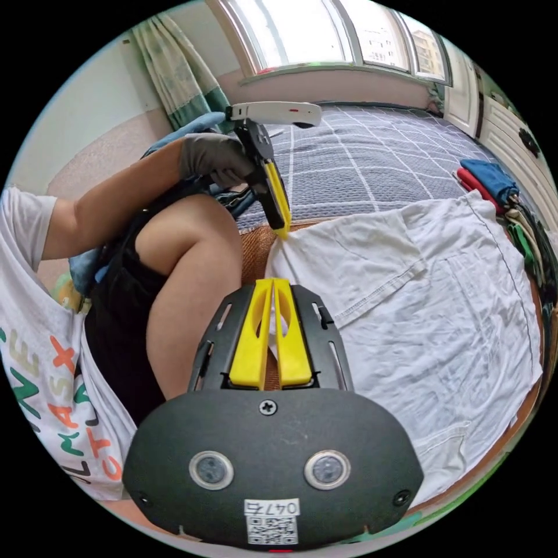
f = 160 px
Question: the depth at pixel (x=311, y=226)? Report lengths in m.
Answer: 0.252 meters.

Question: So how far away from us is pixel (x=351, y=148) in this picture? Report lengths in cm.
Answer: 37.9 centimeters.

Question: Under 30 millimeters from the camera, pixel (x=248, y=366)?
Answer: No.

